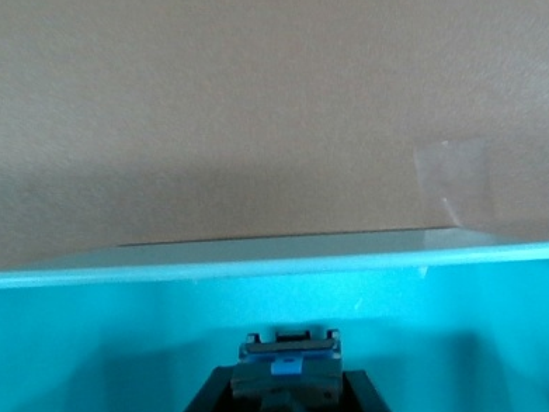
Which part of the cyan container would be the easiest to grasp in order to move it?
its upper rim
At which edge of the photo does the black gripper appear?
The gripper appears at the bottom edge.
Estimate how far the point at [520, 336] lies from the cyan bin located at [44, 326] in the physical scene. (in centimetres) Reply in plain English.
Around 13.6 cm.
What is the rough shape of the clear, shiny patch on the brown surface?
roughly rectangular
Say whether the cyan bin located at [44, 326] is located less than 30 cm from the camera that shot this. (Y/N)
Y.
